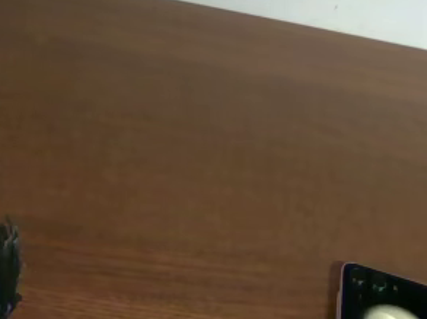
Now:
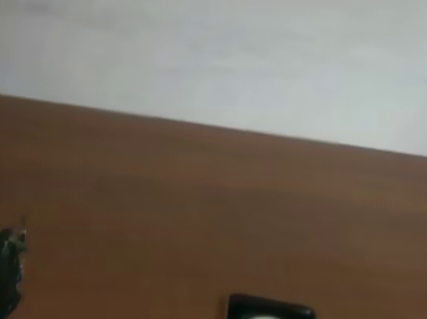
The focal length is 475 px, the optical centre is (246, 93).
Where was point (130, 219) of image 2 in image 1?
[196, 104]
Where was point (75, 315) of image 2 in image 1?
[144, 188]
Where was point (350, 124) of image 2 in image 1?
out of view
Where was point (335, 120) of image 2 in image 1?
[412, 21]
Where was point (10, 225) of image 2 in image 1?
[80, 102]
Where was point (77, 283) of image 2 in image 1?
[146, 159]
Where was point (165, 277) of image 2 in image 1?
[232, 161]
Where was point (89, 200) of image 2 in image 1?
[155, 84]
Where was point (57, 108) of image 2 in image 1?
out of view
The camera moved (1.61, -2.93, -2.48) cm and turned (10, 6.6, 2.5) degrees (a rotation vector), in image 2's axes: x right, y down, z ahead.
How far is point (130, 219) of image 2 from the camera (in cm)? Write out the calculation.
Match in image 1: (196, 104)
Lens distortion: small
With the camera's turn undone = (196, 104) rotated by (-10, -6.6, -2.5) degrees = (140, 193)
Parallax in y = 193 − 219 = -26 px
Pixels from centre = 193 − 93 = 100 px
Depth = (focal length × move down − pixels from centre × move ahead) ÷ parallax = (475 × (-2.93) − 100 × (-2.48)) ÷ (-26) = (-1391.75 − (-248)) ÷ (-26) = -1143.75 ÷ (-26) = 44.0 cm
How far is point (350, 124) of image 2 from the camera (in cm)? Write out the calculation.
Match in image 1: out of view, so can't triangulate
Depth ≈ 68.7 cm
